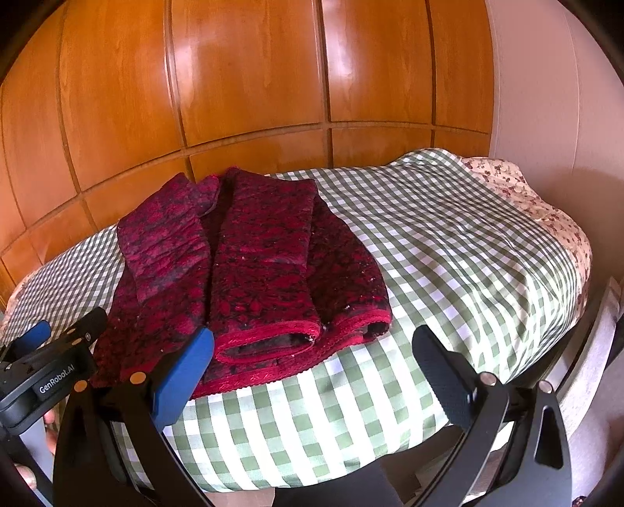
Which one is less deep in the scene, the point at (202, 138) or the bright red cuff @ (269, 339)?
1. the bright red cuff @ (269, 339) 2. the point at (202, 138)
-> 1. the bright red cuff @ (269, 339)
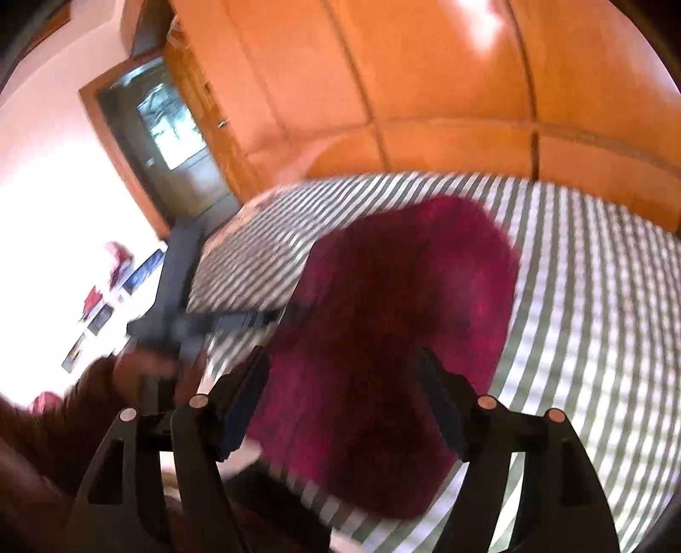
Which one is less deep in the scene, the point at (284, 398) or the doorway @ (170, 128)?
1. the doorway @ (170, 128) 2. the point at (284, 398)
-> 2. the point at (284, 398)
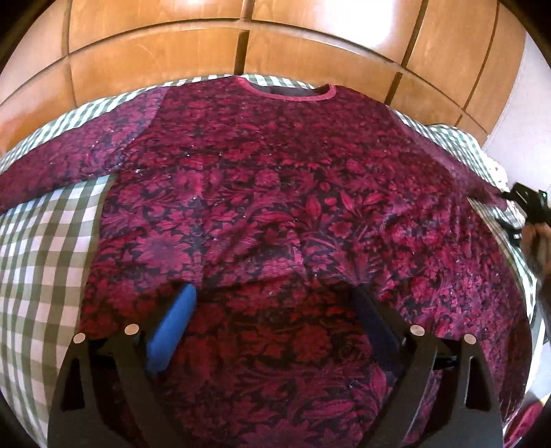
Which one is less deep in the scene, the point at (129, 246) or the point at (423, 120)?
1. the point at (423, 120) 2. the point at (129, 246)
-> 2. the point at (129, 246)
